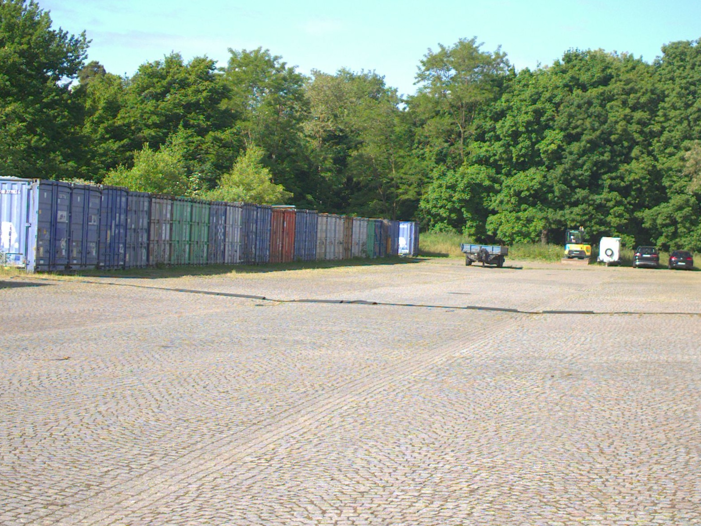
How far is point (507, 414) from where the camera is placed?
1409cm

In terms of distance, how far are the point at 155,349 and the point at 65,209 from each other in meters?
24.5

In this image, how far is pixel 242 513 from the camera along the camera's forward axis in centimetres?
894

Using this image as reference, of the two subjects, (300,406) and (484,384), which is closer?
(300,406)

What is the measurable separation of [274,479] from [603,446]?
2957 mm

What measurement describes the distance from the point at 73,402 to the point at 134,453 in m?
2.76

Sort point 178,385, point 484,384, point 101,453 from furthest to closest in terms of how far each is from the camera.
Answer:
1. point 484,384
2. point 178,385
3. point 101,453

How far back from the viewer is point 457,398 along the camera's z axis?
15.5m

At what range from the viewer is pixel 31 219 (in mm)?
42222

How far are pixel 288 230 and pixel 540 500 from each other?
6039cm

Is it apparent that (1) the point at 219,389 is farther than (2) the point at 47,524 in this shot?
Yes

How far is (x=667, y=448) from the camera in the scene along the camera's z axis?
39.0 feet

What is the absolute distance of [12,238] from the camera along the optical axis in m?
42.3

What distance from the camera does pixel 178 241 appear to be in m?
53.7

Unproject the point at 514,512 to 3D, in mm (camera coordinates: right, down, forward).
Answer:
(948, 1434, 8937)

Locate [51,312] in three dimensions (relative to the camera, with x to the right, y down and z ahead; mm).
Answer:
(-5257, 854, 27179)

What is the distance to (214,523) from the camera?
8.52 meters

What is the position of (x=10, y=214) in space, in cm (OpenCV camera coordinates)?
(-934, -132, 4240)

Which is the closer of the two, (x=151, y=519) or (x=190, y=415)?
(x=151, y=519)

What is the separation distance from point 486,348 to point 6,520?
14761 mm

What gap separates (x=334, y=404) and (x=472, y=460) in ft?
12.6

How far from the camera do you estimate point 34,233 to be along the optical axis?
138 ft

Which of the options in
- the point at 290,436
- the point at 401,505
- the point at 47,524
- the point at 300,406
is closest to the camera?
the point at 47,524
